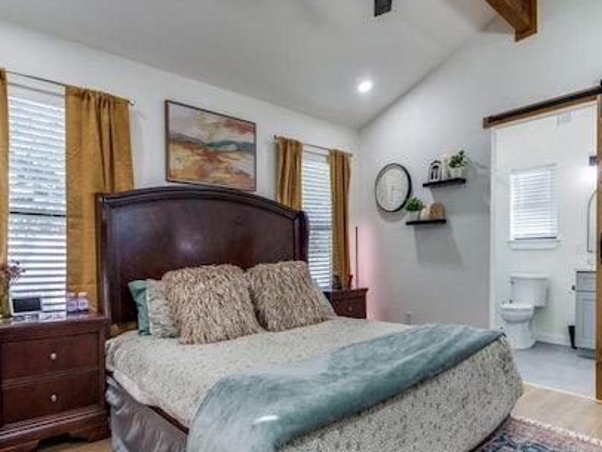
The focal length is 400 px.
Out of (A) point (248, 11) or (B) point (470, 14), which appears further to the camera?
(B) point (470, 14)

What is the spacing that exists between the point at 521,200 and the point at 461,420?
4.08 metres

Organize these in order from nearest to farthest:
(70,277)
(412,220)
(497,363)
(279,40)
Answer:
(497,363) < (70,277) < (279,40) < (412,220)

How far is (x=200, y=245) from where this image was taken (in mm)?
3256

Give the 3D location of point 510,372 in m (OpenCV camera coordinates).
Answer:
(1.30, 0.92, 2.38)

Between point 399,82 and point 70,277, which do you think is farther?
point 399,82

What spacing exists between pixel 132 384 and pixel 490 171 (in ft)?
11.0

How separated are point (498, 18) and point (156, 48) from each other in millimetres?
2970

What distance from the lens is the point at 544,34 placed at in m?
3.45

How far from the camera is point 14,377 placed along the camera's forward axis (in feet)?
7.32

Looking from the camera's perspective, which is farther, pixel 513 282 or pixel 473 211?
pixel 513 282

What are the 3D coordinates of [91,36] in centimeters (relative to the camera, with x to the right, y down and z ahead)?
(-144, -129, 298)

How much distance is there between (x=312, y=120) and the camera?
4499 mm

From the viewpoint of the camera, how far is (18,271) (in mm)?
2465

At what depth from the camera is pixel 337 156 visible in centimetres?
460

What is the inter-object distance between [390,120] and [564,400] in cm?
322

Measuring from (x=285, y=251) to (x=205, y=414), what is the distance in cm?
243

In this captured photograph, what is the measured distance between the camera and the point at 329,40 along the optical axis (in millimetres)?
3566

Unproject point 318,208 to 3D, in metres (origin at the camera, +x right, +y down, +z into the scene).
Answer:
(0.20, -0.17, 4.46)

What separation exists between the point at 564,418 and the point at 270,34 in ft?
11.7

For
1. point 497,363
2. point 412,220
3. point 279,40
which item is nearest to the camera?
point 497,363

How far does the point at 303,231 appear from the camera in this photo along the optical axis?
156 inches

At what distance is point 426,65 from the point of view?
420 cm
